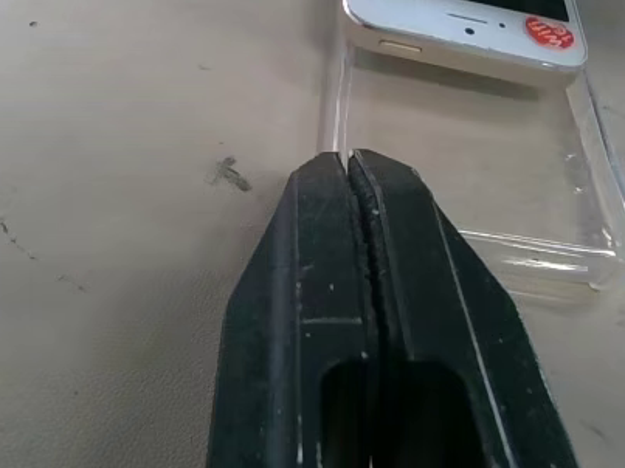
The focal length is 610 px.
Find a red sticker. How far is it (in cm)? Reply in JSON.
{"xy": [548, 33], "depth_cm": 13.2}
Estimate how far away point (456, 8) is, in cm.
13.4
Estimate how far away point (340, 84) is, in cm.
12.9
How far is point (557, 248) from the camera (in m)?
0.11
